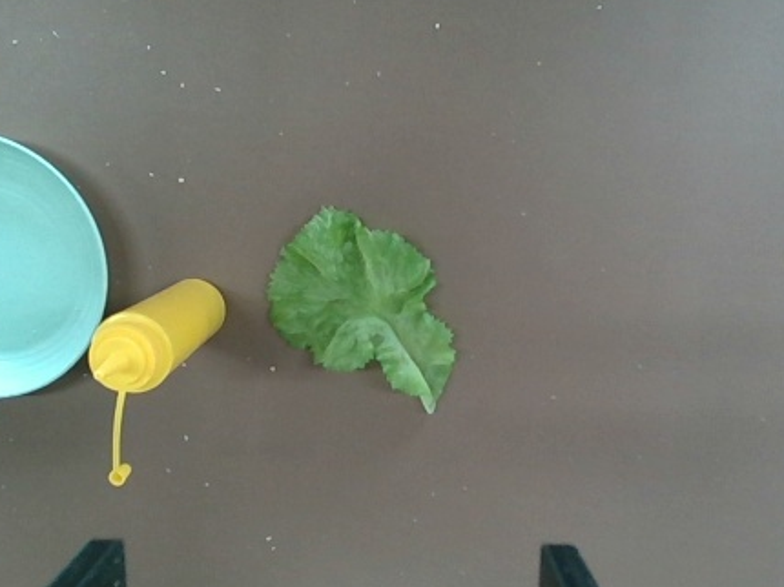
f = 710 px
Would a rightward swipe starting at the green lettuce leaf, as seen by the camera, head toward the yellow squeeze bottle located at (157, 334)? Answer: no
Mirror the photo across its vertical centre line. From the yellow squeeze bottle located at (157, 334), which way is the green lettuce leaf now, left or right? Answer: left
